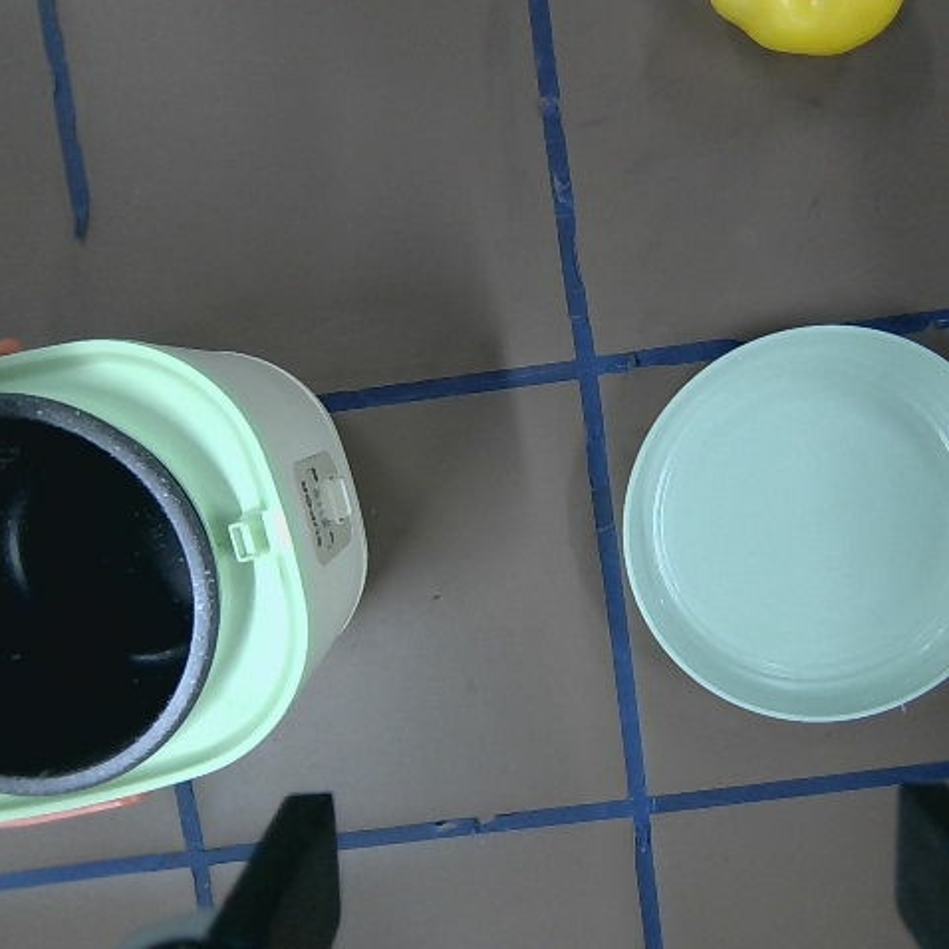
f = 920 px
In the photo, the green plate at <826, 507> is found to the right of the gripper.
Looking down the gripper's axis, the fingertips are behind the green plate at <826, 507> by 31.6 cm.
